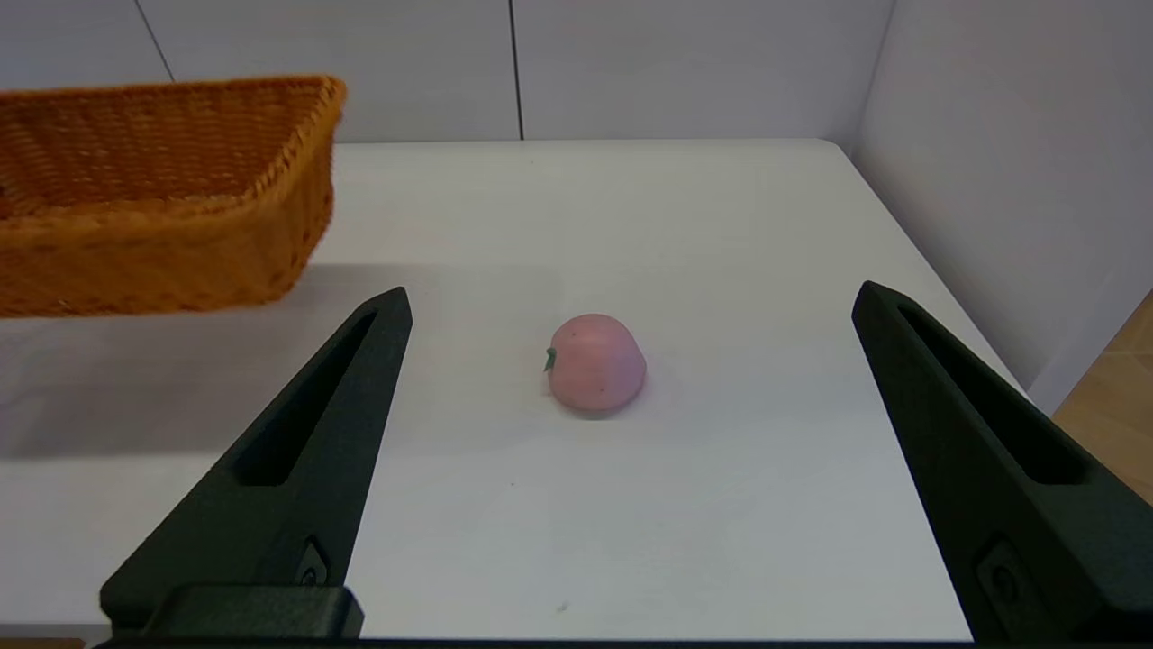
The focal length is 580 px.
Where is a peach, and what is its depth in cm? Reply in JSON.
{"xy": [594, 363], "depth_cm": 33.9}
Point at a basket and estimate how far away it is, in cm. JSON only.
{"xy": [161, 198], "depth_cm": 45.1}
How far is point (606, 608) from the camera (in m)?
0.27
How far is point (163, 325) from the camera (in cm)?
45.3
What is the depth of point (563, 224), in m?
0.55
